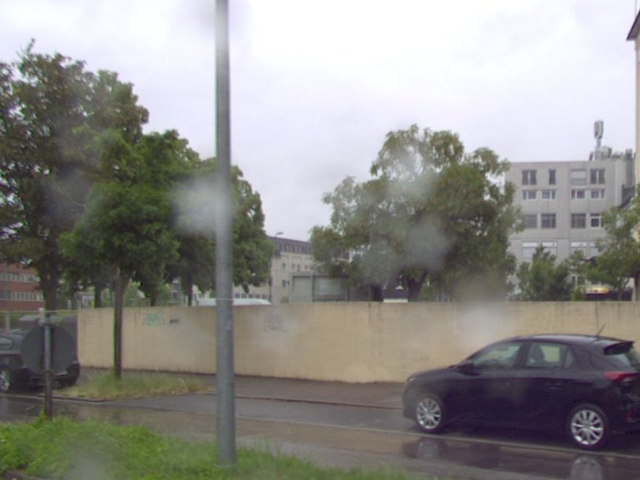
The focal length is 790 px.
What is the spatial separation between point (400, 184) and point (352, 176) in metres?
1.81

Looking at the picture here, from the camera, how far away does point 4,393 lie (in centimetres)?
1717

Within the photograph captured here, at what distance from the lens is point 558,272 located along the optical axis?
5053 centimetres

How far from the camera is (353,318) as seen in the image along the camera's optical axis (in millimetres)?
18715

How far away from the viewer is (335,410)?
14.2 metres

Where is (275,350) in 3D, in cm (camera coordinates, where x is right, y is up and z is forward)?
(-112, -277, 2051)

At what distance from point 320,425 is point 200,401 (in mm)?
4428

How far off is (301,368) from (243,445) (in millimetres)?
2830

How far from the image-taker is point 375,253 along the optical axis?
70.2 ft

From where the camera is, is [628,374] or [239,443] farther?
[239,443]

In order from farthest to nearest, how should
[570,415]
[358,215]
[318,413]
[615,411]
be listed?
[358,215] > [318,413] > [570,415] > [615,411]

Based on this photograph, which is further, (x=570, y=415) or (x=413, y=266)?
(x=413, y=266)

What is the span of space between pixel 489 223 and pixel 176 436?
425 inches

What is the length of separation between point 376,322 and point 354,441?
2781 millimetres

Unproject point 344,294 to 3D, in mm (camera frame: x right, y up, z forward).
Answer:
(728, -1480, 22203)

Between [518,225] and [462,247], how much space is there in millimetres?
2332

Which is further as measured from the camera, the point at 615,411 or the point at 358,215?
the point at 358,215

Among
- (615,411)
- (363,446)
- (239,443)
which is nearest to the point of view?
(615,411)

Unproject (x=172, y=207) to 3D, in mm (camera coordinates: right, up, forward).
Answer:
(-3268, 668, 18561)

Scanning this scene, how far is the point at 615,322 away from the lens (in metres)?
17.3

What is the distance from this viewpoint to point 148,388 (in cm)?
1812

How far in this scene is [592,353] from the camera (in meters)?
9.80

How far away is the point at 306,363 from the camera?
19684mm
